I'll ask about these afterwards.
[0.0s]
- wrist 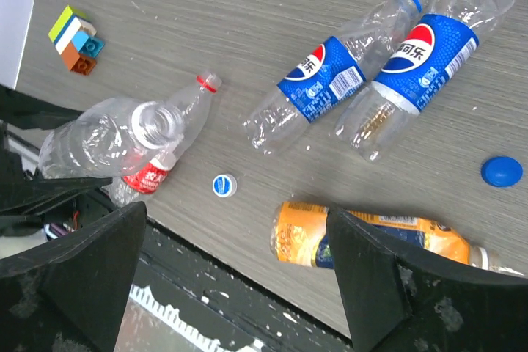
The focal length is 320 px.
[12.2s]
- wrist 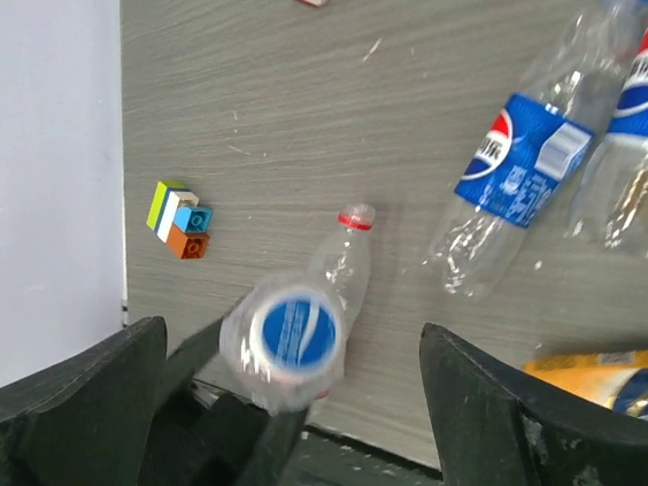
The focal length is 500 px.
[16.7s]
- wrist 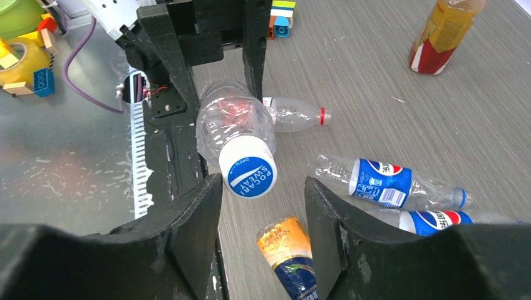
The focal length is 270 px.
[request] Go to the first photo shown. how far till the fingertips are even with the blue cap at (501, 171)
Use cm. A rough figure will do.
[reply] 11
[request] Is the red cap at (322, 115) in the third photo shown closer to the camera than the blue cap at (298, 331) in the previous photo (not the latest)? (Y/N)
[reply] N.
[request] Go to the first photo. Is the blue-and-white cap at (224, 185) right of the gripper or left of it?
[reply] left
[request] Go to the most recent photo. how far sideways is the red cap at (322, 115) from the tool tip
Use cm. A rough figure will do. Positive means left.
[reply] -10
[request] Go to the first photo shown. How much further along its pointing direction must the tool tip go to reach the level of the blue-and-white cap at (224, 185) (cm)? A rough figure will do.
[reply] 18
